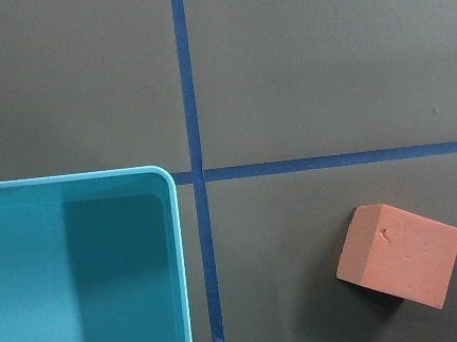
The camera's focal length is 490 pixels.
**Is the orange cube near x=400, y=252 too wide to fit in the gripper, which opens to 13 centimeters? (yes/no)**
No.

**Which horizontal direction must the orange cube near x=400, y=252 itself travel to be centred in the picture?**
left

